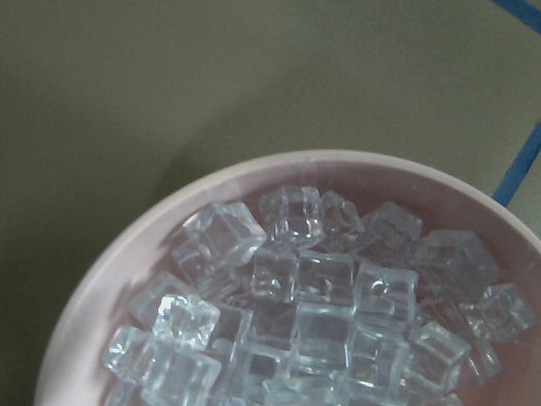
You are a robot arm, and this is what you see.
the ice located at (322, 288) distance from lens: 8 inches.
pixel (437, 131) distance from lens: 10 inches.
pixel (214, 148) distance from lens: 10 inches.
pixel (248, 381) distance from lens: 8 inches.
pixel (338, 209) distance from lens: 8 inches.
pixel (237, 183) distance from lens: 7 inches.
